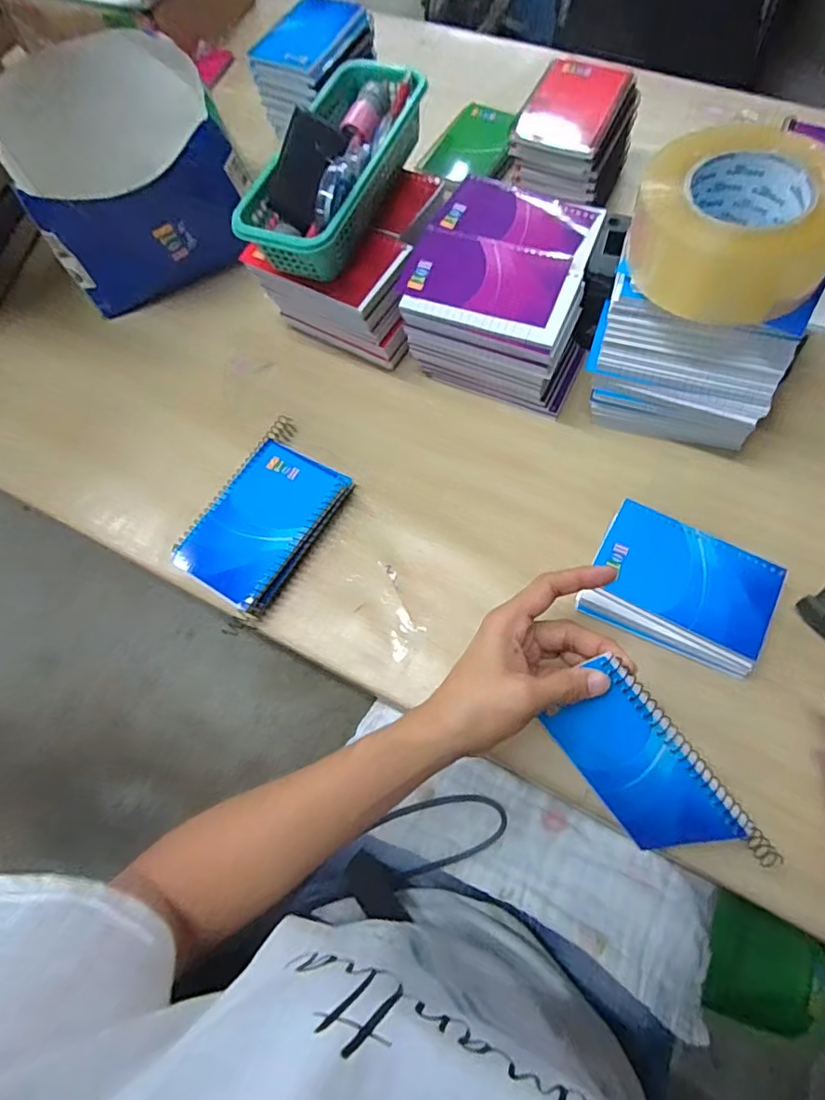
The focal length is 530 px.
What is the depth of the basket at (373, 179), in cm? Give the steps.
Edge pixels: (396, 66), (275, 268)
Physical size ≈ 20.3 cm
Size in pixels = √((396 - 275)² + (268 - 66)²) = 235 px
Depth = focal length · physical size / size in pixels = 530 · 20.3 / 235 = 45.8 cm
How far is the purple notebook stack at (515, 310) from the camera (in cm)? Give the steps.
Edge pixels: (526, 191), (471, 390)
Physical size ≈ 18.8 cm
Size in pixels = √((526 - 471)² + (390 - 191)²) = 206 px
Depth = focal length · physical size / size in pixels = 530 · 18.8 / 206 = 48.4 cm
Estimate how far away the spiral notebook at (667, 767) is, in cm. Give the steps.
Edge pixels: (592, 658), (764, 867)
Physical size ≈ 16.9 cm
Size in pixels = √((764 - 592)² + (867 - 658)²) = 271 px
Depth = focal length · physical size / size in pixels = 530 · 16.9 / 271 = 33.1 cm
